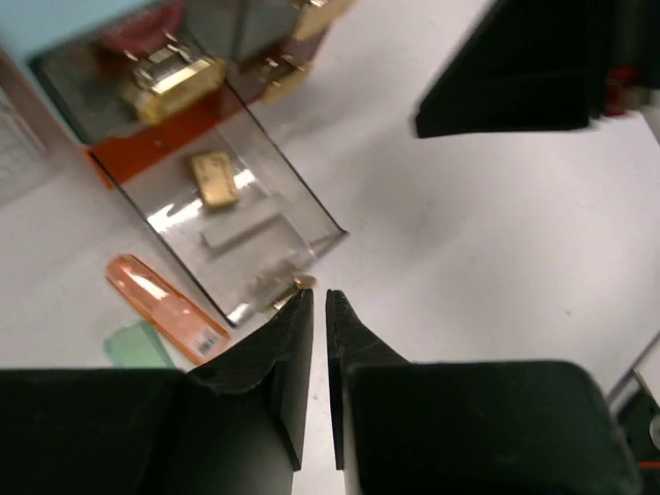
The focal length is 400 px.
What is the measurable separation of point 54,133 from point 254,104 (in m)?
0.126

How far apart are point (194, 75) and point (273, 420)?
13.4 cm

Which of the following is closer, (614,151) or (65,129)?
(65,129)

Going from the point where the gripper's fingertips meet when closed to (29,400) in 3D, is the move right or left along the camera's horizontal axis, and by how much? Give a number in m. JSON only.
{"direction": "left", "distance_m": 0.019}

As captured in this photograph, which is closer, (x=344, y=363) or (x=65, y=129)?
(x=344, y=363)

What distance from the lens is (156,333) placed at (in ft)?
0.795

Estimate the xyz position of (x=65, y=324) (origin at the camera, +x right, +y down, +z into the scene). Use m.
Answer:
(-0.156, 0.041, 0.233)

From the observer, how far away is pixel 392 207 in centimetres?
31.3

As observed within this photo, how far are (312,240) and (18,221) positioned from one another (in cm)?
17.8

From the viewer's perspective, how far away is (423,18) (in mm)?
345

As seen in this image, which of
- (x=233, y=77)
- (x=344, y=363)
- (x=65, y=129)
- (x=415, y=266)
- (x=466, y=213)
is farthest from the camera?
(x=466, y=213)

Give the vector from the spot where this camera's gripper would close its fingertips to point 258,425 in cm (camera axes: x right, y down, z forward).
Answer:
(-0.6, 1.1, -8.7)

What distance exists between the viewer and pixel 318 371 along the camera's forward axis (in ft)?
0.913

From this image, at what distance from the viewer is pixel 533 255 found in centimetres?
35.4

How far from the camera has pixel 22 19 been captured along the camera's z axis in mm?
113

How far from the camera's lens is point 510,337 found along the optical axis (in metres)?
0.336

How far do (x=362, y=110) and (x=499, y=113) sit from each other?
14.9cm

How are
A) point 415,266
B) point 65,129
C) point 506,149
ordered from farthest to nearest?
point 506,149
point 415,266
point 65,129

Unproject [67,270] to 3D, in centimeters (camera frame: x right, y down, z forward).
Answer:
(-15.7, 1.0, 23.6)

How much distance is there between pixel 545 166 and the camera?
0.371m

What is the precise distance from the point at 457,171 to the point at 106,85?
0.267 metres

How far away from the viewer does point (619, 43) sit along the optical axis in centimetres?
14.4

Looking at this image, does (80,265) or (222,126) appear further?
(222,126)

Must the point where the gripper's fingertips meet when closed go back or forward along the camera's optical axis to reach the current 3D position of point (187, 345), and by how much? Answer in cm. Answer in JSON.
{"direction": "forward", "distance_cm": 9.2}

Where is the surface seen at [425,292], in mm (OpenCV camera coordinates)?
(72, 30, 313)

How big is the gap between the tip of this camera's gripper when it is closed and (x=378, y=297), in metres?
0.157
